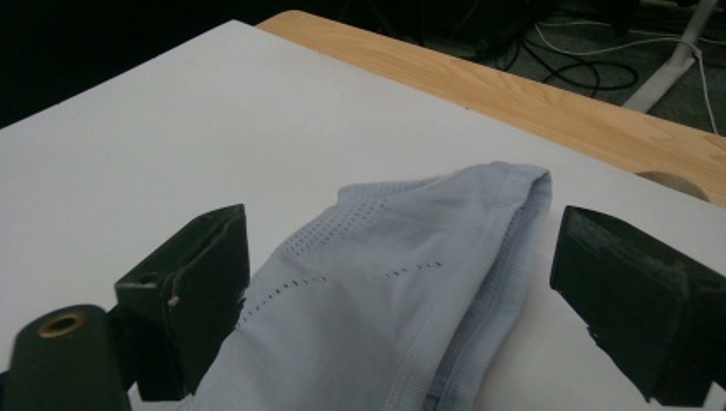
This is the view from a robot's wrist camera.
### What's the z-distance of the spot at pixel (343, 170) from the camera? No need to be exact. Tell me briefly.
Measured from the camera, the spot at pixel (343, 170) is 29 centimeters away.

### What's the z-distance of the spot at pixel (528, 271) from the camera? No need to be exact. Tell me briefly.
Measured from the camera, the spot at pixel (528, 271) is 19 centimeters away.

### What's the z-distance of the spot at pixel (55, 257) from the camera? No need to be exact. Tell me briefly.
Measured from the camera, the spot at pixel (55, 257) is 27 centimeters away.

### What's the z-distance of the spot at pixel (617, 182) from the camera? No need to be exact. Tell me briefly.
Measured from the camera, the spot at pixel (617, 182) is 25 centimeters away.

